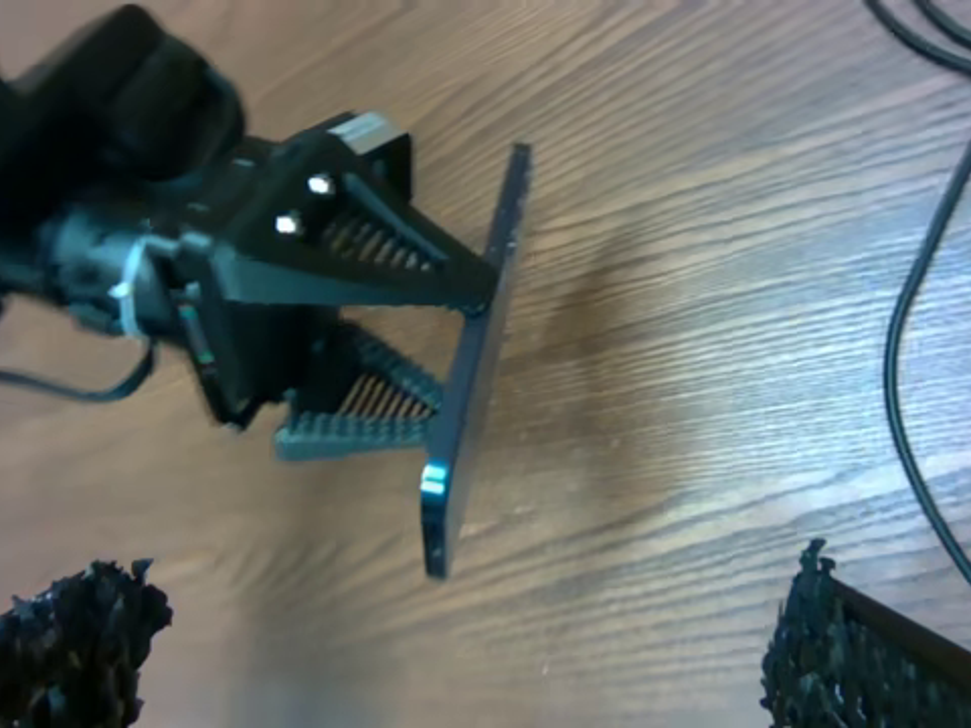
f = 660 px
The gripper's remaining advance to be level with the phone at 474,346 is 4 inches.
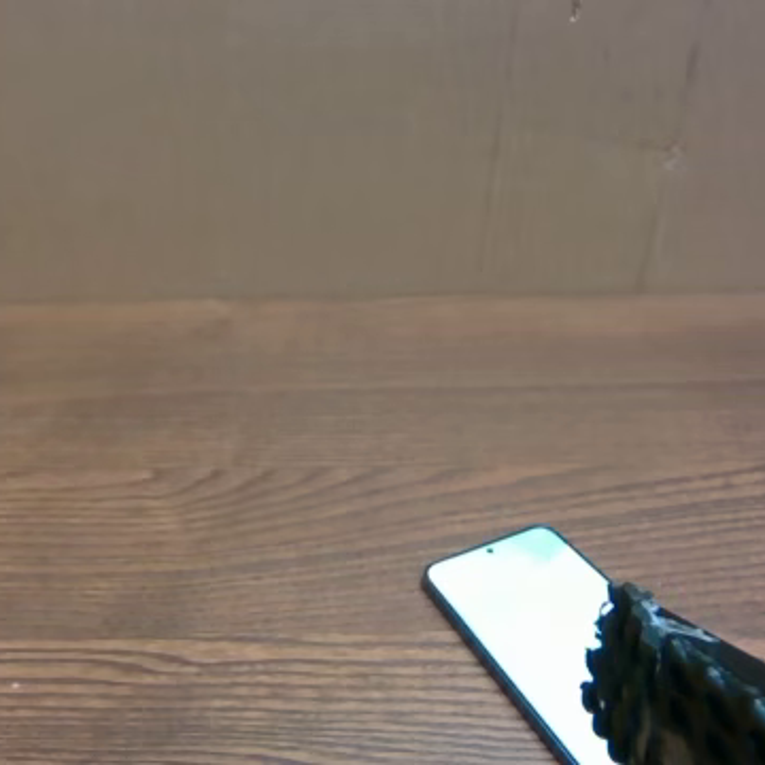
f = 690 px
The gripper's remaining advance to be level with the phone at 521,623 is 6 inches.
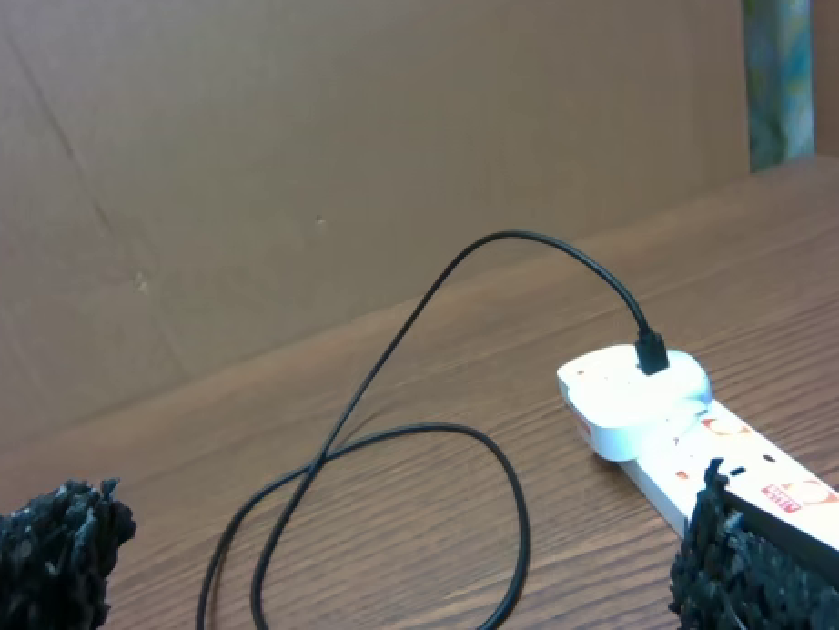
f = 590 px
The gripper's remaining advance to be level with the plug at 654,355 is 8 inches.
